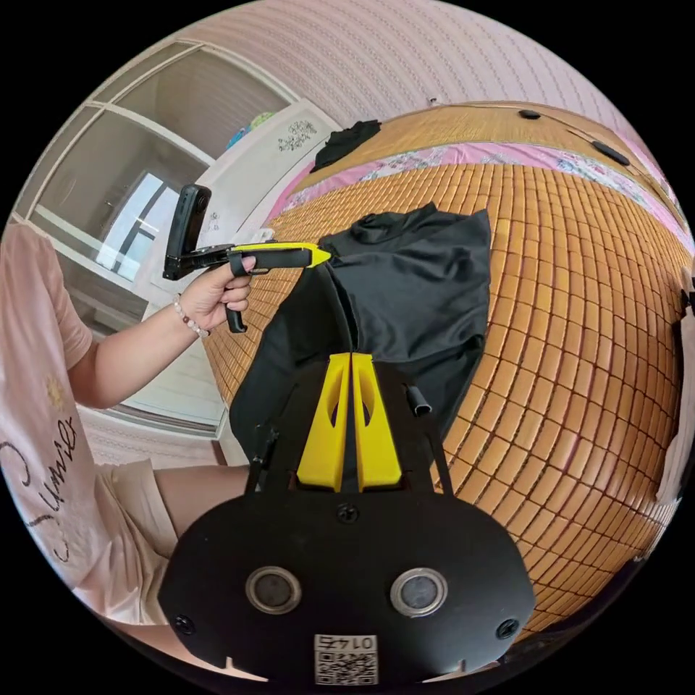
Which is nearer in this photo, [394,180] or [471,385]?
[471,385]

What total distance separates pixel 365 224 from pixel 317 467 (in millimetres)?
492

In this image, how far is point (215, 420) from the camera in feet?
5.212

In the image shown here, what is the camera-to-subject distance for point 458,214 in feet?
0.904

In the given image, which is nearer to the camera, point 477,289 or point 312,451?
point 312,451

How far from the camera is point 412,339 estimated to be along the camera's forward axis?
0.248m

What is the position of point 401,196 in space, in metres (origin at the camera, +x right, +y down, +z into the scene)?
(0.129, -0.389, 0.399)

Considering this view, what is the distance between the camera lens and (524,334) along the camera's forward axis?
0.185 meters

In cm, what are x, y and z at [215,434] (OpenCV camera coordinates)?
(-125.0, 72.9, 158.6)

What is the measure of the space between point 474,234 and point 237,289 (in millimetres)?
349

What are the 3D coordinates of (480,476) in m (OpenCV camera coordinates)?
(0.140, 0.128, 0.166)

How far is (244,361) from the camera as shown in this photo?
1.763ft

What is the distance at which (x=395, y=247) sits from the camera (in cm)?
34.6

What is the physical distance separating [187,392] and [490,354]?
6.212 feet

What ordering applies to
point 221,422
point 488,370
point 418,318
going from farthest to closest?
point 221,422
point 418,318
point 488,370

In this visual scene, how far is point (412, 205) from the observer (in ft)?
1.190

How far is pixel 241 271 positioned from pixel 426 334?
23.7 centimetres

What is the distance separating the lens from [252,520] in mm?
40

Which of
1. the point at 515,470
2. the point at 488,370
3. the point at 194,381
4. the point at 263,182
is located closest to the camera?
the point at 515,470

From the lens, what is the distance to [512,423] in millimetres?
166

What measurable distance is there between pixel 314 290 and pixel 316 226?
0.317 meters

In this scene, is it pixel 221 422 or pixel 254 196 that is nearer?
pixel 254 196

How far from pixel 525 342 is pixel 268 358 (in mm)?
457
